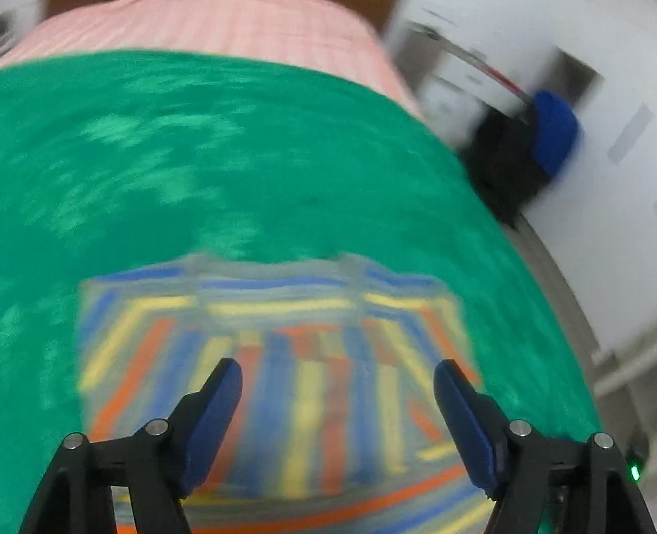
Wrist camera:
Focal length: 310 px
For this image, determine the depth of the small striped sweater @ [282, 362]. 25.9 centimeters
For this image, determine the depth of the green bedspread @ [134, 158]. 35.3 centimeters
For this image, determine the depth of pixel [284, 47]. 99.6 centimeters
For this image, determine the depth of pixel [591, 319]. 160.8 centimeters
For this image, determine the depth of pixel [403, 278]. 37.4 centimeters
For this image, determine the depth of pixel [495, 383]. 32.2 centimeters
